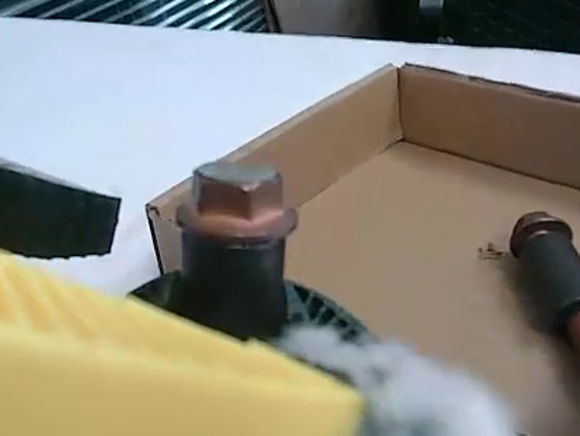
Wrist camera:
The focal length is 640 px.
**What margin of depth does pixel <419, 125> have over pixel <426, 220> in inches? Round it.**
2

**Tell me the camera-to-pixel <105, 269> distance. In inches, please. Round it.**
11

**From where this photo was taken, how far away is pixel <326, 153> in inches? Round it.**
12

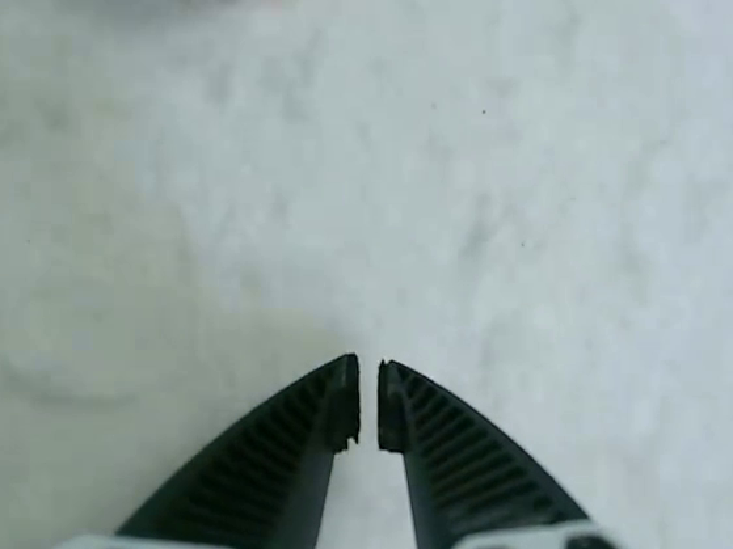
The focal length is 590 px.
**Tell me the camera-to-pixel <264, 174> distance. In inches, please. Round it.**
6

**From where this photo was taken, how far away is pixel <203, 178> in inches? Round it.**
6

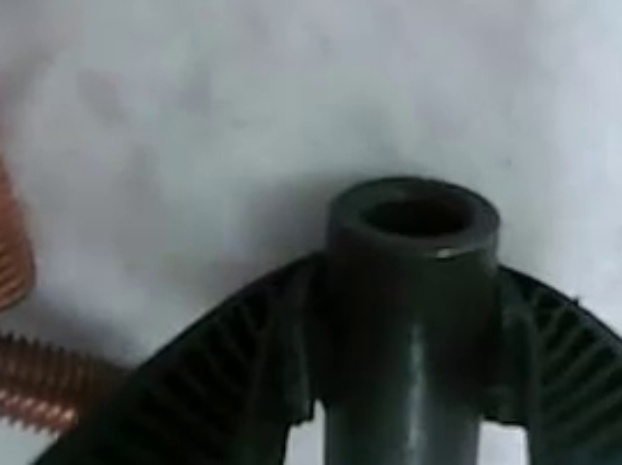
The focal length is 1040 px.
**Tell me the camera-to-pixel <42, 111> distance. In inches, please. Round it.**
5

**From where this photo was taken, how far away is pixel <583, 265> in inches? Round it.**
5

